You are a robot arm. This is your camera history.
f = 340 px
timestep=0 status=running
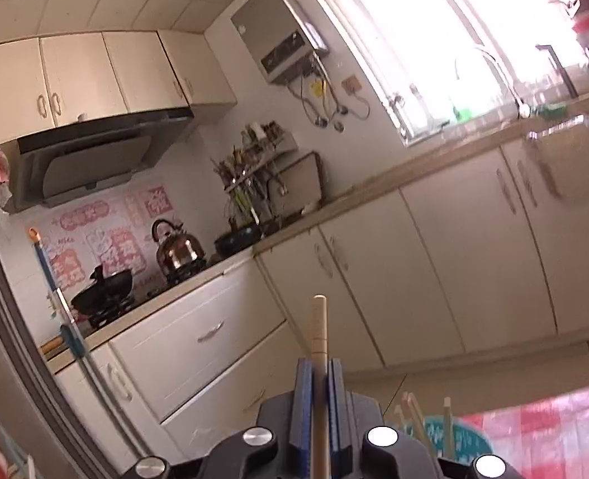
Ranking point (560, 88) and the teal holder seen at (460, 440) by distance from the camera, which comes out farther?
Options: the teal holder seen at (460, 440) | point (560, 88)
point (560, 88)
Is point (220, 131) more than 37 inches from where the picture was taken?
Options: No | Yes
Yes
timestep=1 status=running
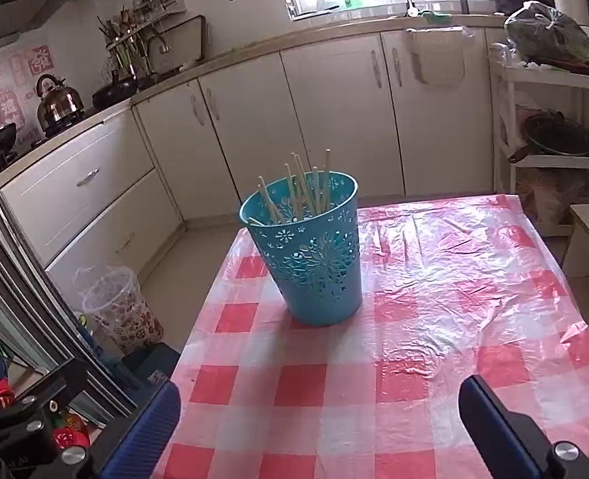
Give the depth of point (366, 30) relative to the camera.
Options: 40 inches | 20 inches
40 inches
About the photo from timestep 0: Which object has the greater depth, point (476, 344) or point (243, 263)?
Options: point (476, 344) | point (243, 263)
point (243, 263)
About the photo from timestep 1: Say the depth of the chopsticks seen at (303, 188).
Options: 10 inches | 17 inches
17 inches
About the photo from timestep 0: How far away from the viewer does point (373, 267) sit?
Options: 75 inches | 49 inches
49 inches
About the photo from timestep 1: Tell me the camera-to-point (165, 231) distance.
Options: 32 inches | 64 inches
64 inches
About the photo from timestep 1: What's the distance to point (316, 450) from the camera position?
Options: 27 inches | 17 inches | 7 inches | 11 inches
11 inches
